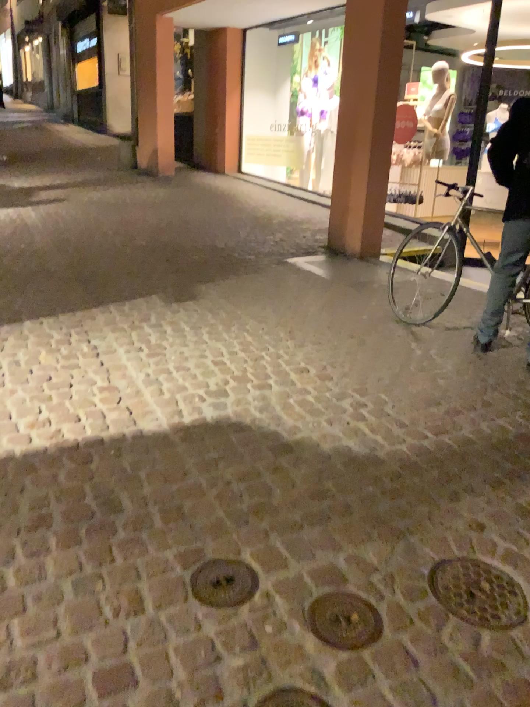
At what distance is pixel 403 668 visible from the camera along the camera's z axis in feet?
4.90

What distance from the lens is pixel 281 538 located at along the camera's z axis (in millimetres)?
1921

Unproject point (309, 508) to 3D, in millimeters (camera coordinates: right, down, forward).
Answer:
(160, 574, 2076)

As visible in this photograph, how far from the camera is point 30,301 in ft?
12.8

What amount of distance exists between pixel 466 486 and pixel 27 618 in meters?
1.59

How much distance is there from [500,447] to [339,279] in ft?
8.42

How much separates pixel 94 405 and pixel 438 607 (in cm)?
167

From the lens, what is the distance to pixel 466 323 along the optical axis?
3807mm

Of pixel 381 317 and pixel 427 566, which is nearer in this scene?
pixel 427 566

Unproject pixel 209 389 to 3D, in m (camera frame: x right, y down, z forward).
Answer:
(-0.27, 0.22, 2.90)

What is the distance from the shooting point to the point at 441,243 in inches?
145

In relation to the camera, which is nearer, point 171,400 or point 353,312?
point 171,400

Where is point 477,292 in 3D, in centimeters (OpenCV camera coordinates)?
(140, -35, 384)

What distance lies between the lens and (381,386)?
304cm

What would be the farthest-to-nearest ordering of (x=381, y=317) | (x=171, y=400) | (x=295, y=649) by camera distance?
(x=381, y=317)
(x=171, y=400)
(x=295, y=649)

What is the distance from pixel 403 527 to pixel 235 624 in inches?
28.0

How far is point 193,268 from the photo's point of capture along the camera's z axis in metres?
4.90

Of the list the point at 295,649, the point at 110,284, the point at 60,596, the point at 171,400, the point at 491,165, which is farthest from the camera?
the point at 110,284

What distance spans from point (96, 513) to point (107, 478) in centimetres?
21

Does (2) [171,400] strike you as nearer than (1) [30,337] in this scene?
Yes

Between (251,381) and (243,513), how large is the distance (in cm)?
106

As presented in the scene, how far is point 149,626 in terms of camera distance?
61.5 inches

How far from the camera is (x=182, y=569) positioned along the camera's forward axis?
1770mm
